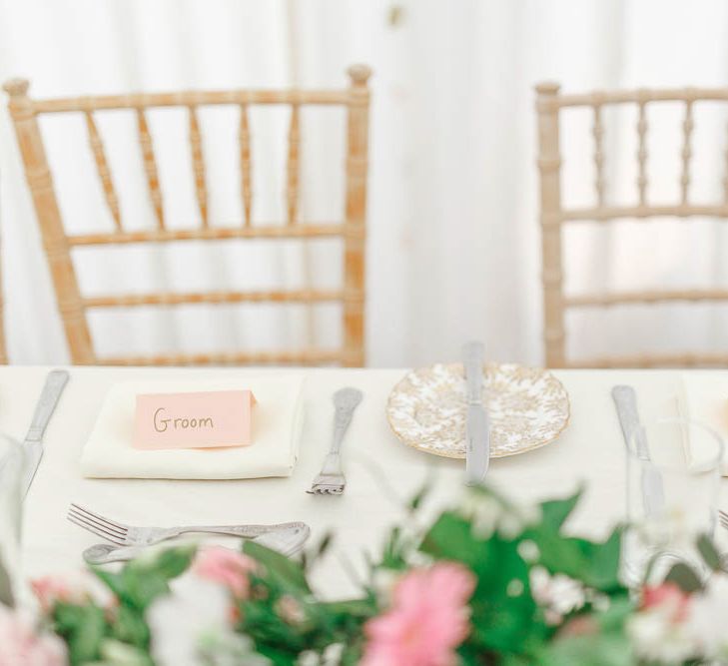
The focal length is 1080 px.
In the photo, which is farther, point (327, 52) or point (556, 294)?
point (327, 52)

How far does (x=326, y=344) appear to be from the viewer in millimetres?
2355

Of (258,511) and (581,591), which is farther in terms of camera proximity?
(258,511)

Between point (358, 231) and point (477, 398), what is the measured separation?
48 cm

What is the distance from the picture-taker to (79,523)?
3.37ft

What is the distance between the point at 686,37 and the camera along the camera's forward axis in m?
2.01

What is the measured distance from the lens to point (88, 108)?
1536 millimetres

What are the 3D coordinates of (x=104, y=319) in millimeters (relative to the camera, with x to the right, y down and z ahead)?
(-559, -30, 2326)

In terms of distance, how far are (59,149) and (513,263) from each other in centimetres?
95

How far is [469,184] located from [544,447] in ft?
3.67

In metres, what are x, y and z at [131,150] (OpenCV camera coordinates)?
(-0.46, -0.36, 2.14)

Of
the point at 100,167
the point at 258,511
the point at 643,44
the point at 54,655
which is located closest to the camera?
the point at 54,655

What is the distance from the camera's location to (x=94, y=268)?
2.26 m

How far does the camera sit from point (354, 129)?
1.54 m

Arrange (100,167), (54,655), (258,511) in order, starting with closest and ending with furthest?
(54,655) < (258,511) < (100,167)

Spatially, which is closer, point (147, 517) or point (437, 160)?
point (147, 517)

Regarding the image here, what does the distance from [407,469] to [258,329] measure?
4.05ft

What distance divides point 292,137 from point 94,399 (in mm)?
504

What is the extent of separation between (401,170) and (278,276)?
1.11 ft

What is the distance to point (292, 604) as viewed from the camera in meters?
0.60

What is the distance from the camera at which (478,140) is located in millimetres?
2131

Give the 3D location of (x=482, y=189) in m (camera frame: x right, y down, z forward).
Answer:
(0.24, -0.29, 2.17)

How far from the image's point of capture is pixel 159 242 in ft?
5.26
